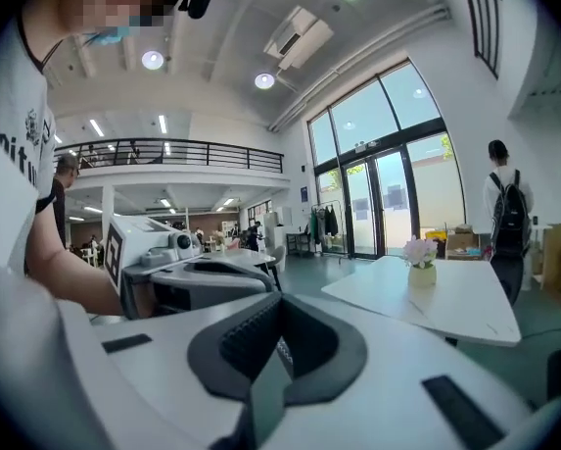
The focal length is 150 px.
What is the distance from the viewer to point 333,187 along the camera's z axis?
4042 millimetres

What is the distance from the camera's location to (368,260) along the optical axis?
3.284 metres

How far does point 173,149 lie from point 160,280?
16.339ft

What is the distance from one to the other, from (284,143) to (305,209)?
2.641 metres

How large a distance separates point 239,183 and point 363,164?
3482mm

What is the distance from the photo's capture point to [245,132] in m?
4.526

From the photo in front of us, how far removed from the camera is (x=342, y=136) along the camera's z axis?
11.495 ft

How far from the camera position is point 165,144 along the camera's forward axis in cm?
333.7

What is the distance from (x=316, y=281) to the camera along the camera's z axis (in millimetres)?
2510

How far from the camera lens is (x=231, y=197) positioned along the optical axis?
17.925ft

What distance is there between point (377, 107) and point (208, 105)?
15.777ft

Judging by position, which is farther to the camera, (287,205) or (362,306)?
(287,205)

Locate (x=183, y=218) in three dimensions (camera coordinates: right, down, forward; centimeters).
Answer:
(-279.2, -18.9, 385.6)

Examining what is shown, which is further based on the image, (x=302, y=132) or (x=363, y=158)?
(x=302, y=132)

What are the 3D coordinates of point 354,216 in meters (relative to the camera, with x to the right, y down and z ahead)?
(1.950, -0.228, 3.616)

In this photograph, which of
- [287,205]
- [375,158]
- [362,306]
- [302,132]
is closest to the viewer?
[362,306]

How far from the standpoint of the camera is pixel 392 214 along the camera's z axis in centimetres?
280.3

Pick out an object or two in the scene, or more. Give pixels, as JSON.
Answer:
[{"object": "table", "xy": [450, 306]}]
